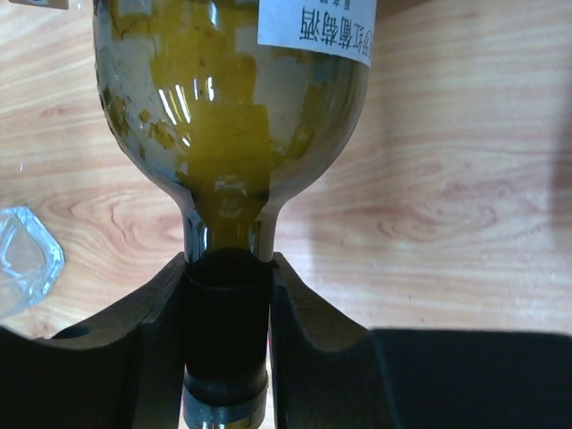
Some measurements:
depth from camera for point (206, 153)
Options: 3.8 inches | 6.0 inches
3.8 inches
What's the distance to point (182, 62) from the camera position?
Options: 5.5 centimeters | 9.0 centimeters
9.0 centimeters
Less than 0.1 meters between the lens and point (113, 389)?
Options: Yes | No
Yes
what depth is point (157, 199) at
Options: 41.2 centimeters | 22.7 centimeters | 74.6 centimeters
22.7 centimeters
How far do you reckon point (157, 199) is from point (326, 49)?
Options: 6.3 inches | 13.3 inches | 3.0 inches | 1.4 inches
6.3 inches
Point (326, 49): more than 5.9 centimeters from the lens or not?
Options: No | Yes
Yes
